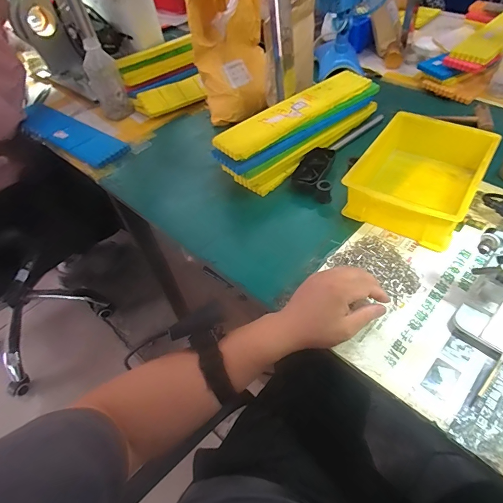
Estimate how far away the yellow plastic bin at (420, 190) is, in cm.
59.0
